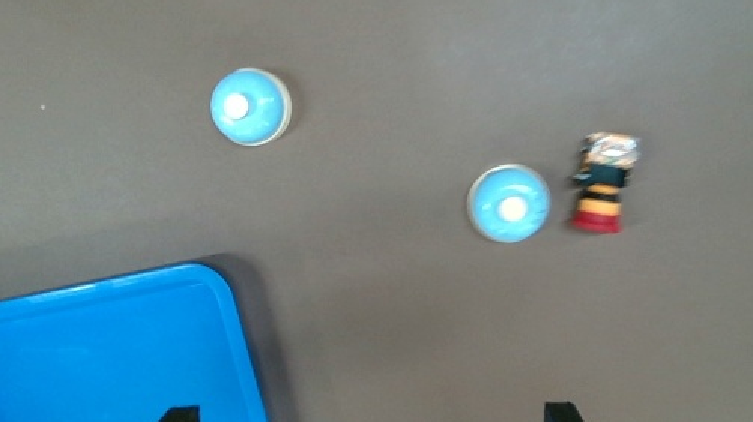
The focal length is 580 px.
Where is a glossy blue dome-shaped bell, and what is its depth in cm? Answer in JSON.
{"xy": [251, 99], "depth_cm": 45.2}
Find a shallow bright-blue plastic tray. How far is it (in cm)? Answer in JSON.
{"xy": [48, 382], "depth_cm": 54.6}
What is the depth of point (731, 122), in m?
0.457
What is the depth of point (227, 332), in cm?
48.7
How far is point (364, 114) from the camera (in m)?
0.486
